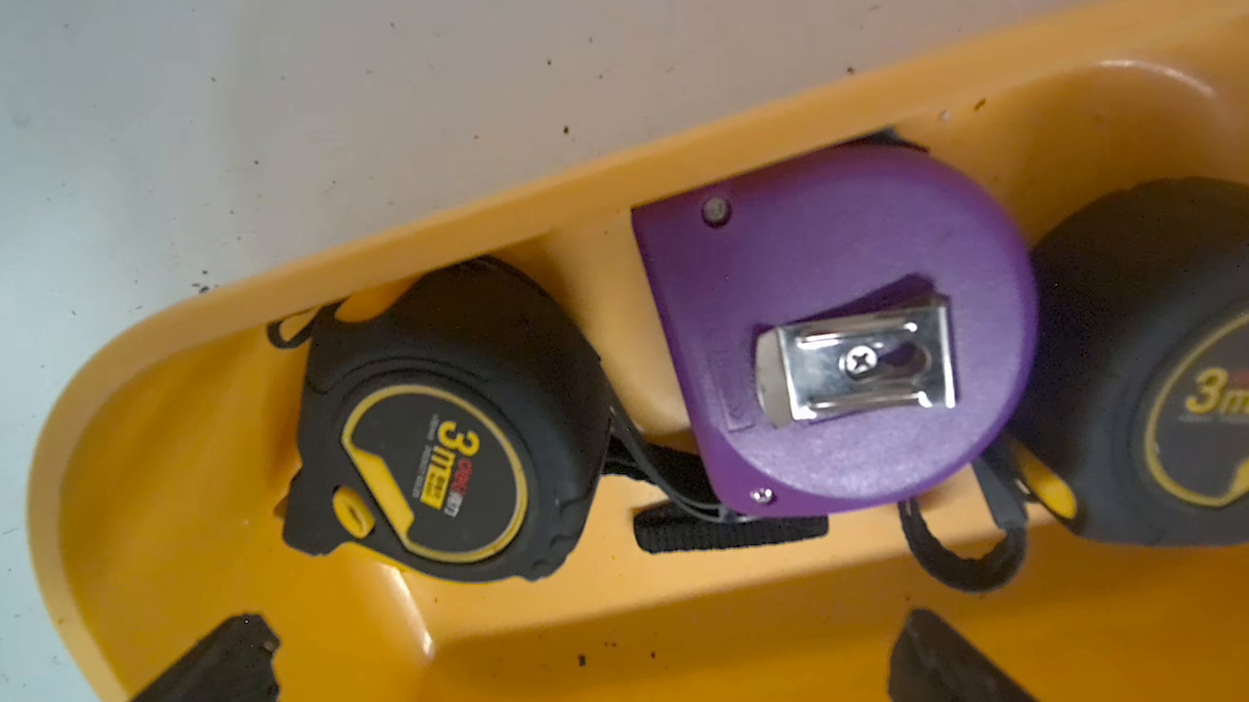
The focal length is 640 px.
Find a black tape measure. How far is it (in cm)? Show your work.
Position in the image: (1223, 343)
Endpoints: (1189, 545), (1239, 184)
Apparent size = √((1239 - 1189)² + (545 - 184)²) = 364 px
True size ≈ 6.1 cm
Distance from the camera = focal length · true size / apparent size = 640 · 6.1 / 364 = 10.7 cm
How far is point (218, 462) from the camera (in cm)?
13.7
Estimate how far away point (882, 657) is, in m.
0.168
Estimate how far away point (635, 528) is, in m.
0.163
